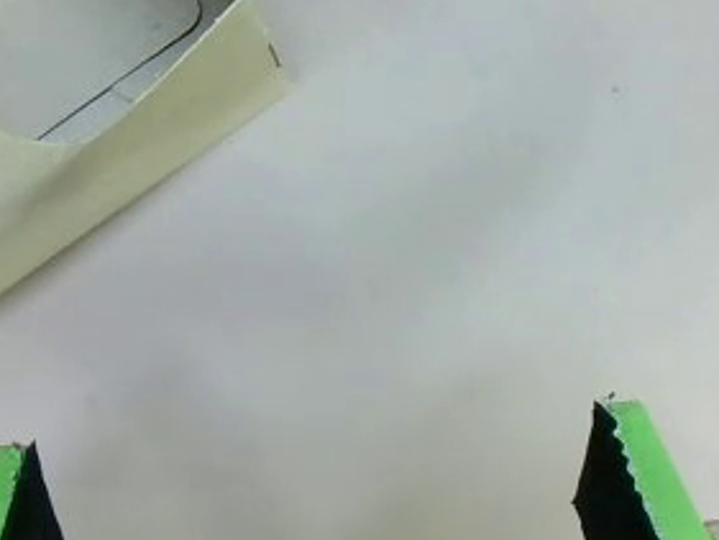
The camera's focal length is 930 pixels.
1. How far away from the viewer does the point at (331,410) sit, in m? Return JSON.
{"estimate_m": 0.238}
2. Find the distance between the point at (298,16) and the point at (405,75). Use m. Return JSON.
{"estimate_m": 0.033}
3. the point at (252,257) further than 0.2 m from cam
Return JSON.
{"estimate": true}
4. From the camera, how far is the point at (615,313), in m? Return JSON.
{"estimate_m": 0.236}
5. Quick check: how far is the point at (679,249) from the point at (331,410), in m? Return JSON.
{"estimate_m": 0.100}
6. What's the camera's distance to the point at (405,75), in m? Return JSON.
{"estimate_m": 0.238}
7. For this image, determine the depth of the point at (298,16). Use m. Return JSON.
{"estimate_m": 0.239}
